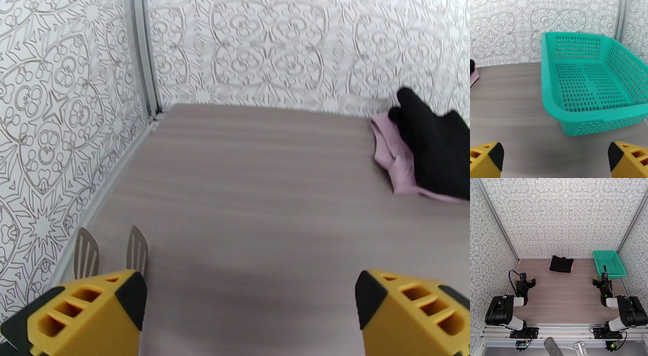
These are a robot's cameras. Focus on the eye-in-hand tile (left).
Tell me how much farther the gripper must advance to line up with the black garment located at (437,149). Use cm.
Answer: Still 16.2 cm.
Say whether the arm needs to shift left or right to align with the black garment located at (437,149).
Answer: The answer is right.
